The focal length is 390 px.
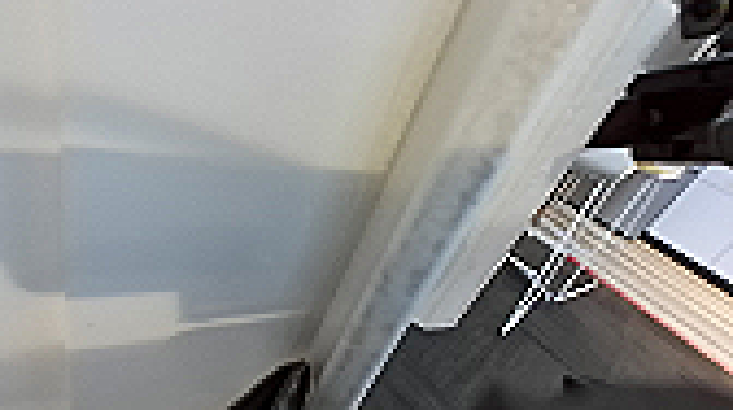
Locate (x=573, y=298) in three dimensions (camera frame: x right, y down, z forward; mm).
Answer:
(1153, 451, 2118)

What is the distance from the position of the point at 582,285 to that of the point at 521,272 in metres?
0.420

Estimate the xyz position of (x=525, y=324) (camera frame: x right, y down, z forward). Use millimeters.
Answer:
(752, 500, 1786)

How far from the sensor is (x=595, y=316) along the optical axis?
6.705 feet

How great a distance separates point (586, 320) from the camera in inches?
77.89

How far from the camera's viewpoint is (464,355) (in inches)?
59.37

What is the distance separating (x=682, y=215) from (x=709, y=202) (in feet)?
0.599

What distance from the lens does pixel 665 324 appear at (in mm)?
2196

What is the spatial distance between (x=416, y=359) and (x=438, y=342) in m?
0.150

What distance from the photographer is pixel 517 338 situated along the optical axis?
5.554ft

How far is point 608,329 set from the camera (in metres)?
1.981

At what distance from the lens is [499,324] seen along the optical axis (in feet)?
5.672

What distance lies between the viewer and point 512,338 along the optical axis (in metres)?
1.681

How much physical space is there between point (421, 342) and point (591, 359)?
0.852 m

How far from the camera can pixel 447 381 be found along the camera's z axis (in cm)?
137.6

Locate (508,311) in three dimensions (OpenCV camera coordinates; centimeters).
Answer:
(68.7, 45.0, 182.7)
